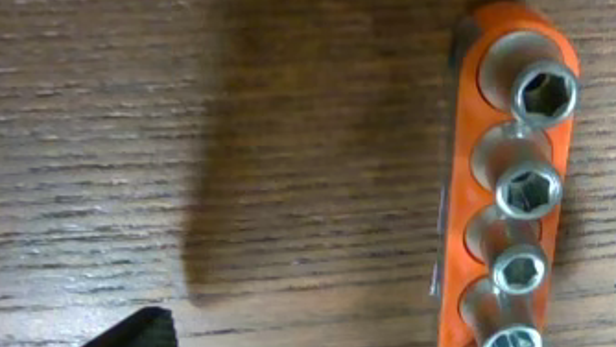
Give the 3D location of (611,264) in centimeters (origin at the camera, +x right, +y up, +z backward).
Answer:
(5.3, -1.6, -10.0)

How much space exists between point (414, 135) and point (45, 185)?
0.193 feet

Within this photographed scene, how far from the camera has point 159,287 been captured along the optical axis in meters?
0.11

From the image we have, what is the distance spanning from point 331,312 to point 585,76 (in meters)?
0.06

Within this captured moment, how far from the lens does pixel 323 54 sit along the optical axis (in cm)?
8.8

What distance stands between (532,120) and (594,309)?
5.5cm

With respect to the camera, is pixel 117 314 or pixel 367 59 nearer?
pixel 367 59

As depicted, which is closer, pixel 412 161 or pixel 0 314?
pixel 412 161

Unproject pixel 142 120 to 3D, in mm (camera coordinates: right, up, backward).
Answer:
(-24, 8, -96)

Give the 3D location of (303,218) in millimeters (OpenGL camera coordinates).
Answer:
(0, -7, -101)

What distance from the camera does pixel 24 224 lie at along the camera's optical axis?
10.6 cm

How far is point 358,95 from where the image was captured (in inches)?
3.56

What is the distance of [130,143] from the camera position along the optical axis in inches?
3.84

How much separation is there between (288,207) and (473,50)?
41 mm

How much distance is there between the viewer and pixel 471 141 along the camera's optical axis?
8.0cm

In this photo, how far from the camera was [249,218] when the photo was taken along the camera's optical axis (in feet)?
0.34

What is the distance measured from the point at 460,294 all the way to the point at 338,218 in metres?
0.02

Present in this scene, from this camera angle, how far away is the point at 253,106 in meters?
0.09

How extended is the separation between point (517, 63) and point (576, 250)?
0.146 ft

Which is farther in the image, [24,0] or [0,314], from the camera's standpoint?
[0,314]

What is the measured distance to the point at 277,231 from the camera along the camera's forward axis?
0.10 metres
